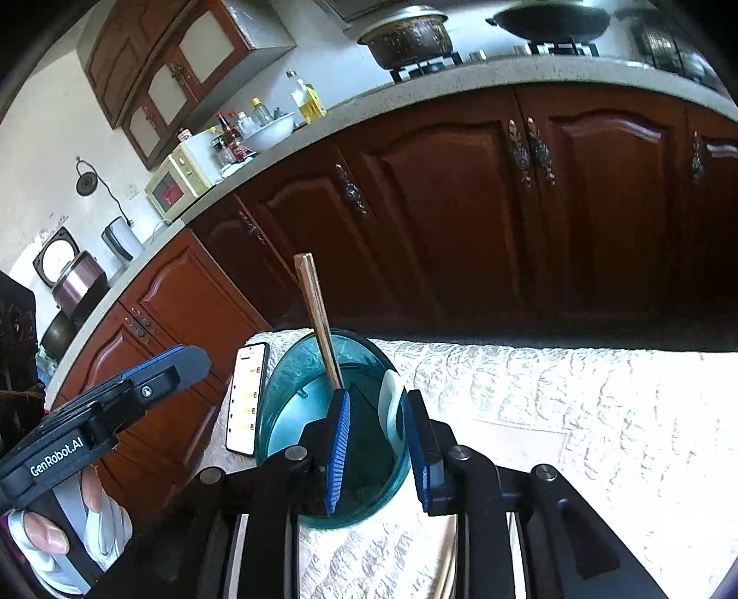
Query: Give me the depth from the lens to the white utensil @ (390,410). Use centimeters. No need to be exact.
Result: 14 cm
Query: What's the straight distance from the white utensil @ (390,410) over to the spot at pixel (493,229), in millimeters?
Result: 577 mm
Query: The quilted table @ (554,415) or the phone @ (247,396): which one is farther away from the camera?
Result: The phone
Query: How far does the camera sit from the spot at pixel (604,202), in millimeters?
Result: 420 mm
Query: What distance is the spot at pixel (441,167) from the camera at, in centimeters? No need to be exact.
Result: 52 cm
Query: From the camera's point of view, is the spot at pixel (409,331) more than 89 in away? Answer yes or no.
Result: No
